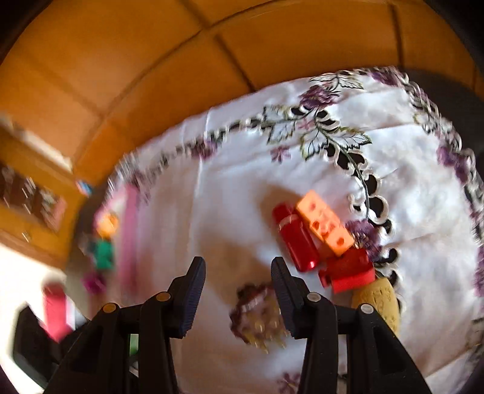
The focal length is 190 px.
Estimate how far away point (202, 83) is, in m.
0.34
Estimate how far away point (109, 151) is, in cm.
54.0
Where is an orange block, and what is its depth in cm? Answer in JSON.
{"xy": [325, 223], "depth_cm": 14.7}
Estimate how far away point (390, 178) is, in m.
0.15
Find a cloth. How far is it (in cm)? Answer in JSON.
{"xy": [363, 138], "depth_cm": 17.9}
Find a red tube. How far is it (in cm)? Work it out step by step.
Pixel: (298, 240)
Opposite edges: (284, 241), (308, 231)
Apparent span = √((308 − 284)² + (241 − 231)²) = 26 px
Physical span ≈ 2.4 cm
Distance = focal length × physical span / apparent span = 190 × 2.4 / 26 = 17.5 cm
